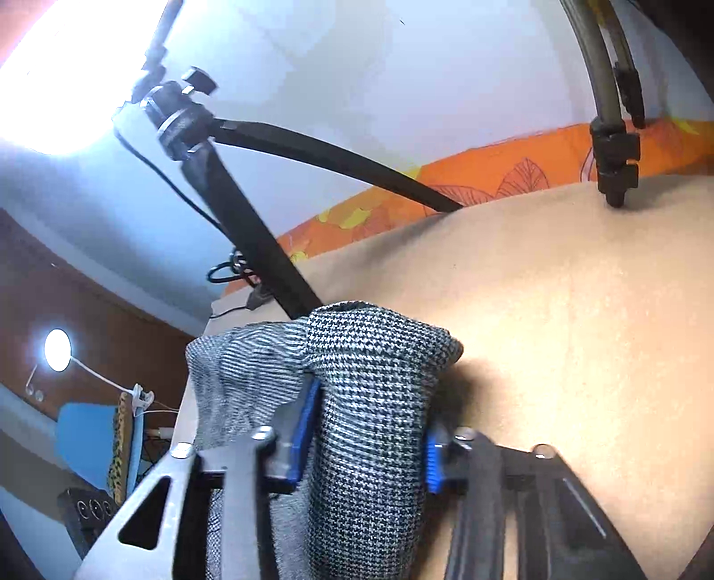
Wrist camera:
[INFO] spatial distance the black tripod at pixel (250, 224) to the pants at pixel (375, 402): 10.7 cm.
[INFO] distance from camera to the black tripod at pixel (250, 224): 13.1 cm.
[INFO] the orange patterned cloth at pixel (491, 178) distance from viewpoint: 16.4 cm.
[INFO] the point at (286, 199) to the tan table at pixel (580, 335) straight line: 35.1 cm.
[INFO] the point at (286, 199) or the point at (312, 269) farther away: The point at (286, 199).
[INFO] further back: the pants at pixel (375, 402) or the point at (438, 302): The point at (438, 302).
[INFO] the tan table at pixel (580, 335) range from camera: 8.8 cm.
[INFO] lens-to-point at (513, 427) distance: 9.2 cm.
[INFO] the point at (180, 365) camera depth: 124.5 cm.
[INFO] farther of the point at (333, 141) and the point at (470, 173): The point at (333, 141).
